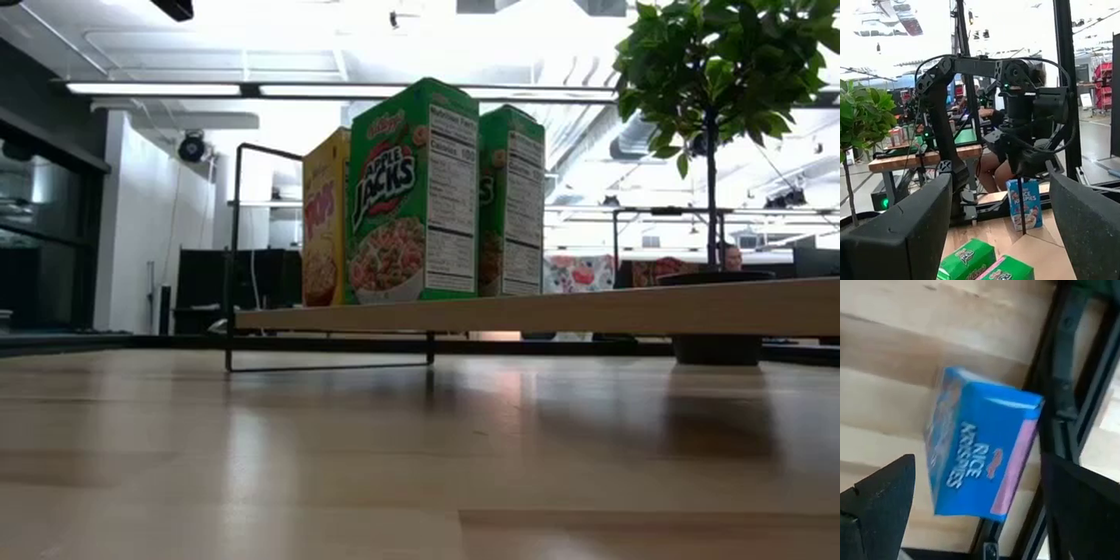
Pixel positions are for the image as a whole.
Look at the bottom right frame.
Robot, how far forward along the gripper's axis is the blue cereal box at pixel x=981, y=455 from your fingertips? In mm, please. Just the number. 12
